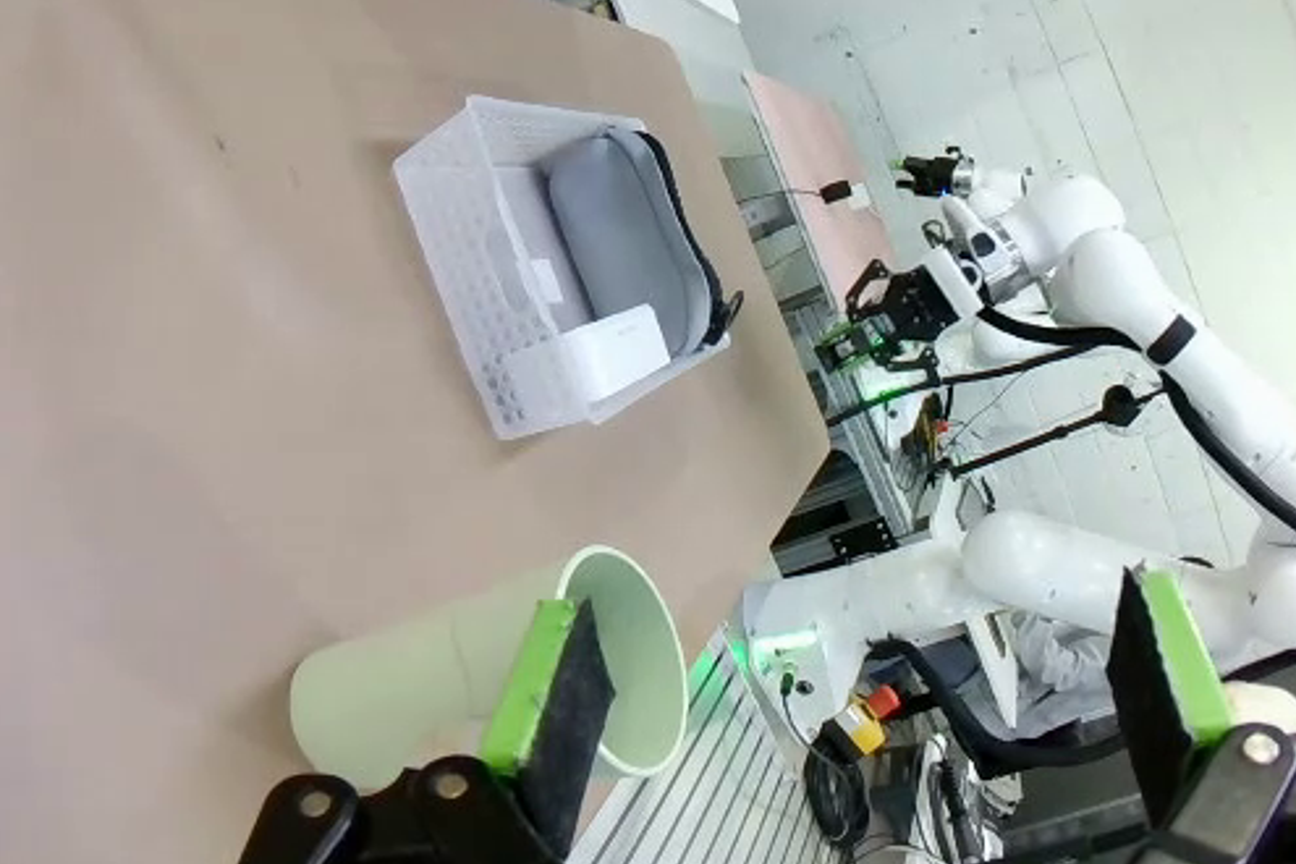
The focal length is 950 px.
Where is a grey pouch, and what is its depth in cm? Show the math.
Pixel: (613, 195)
Opposite edges: (582, 142), (691, 351)
Size in the image = √((691 - 582)² + (351 - 142)²) = 236 px
Actual size ≈ 18.7 cm
Distance = focal length × actual size / size in the image = 950 × 18.7 / 236 = 75.3 cm
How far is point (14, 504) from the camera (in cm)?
26.0
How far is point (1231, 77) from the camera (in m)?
2.96
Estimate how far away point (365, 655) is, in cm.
34.4
